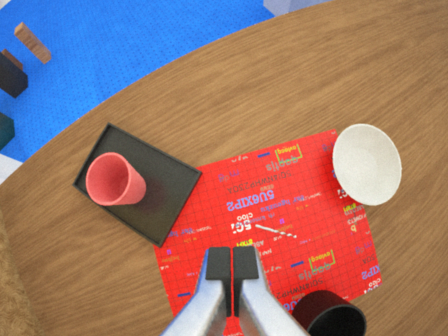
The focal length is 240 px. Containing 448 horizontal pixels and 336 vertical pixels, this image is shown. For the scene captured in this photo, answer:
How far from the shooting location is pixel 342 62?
1.335ft

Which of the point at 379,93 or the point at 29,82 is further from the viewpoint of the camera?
the point at 29,82

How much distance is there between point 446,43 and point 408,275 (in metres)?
0.68

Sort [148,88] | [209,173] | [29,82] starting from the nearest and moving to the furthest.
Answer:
[209,173], [148,88], [29,82]

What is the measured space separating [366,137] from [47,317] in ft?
2.24

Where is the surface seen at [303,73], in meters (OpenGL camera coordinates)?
(0.149, 0.176, -0.403)

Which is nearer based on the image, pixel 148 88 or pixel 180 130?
pixel 180 130

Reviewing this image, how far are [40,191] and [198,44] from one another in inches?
51.11

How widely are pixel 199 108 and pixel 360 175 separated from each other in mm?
294

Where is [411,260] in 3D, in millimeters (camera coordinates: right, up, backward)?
(332, -162, -308)

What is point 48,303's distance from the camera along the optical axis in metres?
0.32

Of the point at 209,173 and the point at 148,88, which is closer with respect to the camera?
the point at 209,173

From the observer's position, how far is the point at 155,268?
0.33m

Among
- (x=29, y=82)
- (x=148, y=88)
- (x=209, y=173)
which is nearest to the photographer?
(x=209, y=173)

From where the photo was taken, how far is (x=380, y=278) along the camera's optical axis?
0.31m

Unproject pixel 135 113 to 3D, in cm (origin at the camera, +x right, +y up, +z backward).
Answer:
(-15.9, 9.8, -40.1)

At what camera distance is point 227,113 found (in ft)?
1.28

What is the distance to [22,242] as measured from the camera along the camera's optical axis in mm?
352

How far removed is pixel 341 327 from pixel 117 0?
2.40m

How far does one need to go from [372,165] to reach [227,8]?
158.2 centimetres

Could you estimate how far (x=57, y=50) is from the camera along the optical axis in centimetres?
147.6

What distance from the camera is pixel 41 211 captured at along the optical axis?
14.41 inches

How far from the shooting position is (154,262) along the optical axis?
337mm
